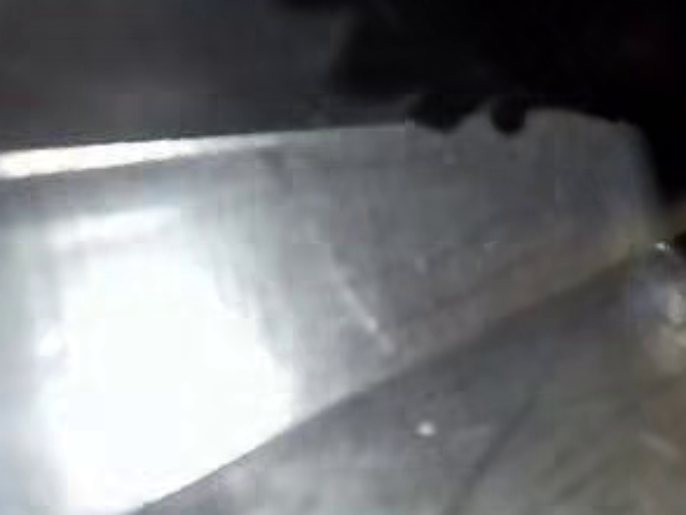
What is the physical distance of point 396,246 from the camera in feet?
0.274

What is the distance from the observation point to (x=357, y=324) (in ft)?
0.261

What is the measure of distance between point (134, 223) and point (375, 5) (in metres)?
0.037

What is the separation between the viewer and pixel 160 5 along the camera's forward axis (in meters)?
0.076

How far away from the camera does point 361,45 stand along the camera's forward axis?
8.6 centimetres

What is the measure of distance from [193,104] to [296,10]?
0.016 m

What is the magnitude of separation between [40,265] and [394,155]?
3.8cm

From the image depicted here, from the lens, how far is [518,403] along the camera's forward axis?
8.7 cm

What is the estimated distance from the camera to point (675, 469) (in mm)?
93

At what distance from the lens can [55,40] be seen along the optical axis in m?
0.072

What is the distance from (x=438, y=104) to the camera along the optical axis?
90 mm

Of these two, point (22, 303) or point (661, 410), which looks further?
point (661, 410)

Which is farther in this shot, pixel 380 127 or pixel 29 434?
pixel 380 127

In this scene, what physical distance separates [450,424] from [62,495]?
3.8 cm

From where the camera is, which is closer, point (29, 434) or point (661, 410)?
point (29, 434)

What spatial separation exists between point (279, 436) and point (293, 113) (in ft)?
0.112

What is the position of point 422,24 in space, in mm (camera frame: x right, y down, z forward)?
(10, -28, 88)

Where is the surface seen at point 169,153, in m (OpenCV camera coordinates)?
(-0.016, -0.010, 0.075)

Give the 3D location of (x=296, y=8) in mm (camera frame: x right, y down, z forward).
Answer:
(-5, -27, 83)

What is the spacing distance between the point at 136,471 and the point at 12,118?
0.105 ft

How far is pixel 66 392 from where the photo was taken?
2.61 inches
